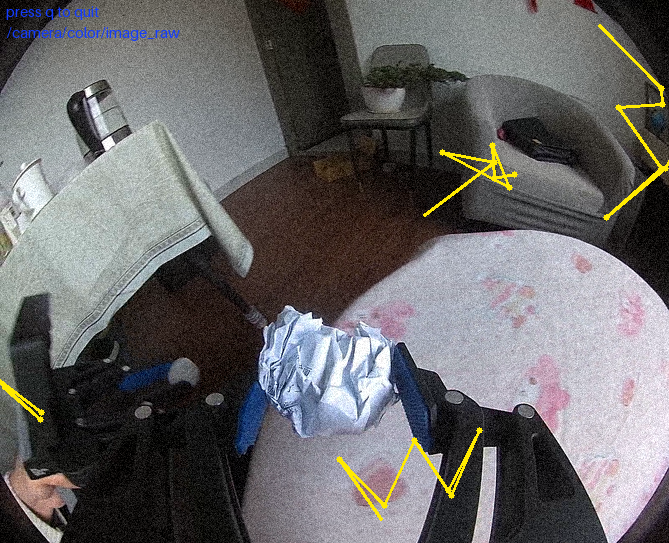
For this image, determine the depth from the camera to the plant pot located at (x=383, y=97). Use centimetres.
approximately 98.7 cm
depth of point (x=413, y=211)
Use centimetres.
approximately 116.0 cm
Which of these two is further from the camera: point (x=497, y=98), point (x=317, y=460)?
point (x=497, y=98)
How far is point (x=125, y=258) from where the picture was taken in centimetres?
approximately 39.7 cm
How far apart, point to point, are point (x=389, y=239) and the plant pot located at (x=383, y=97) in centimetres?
approximately 71.2 cm
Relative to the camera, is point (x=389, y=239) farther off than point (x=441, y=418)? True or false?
true
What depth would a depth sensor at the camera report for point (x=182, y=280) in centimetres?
approximately 112.6 cm
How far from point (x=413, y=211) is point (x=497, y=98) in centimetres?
approximately 74.0 cm
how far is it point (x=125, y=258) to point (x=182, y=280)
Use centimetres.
approximately 80.1 cm
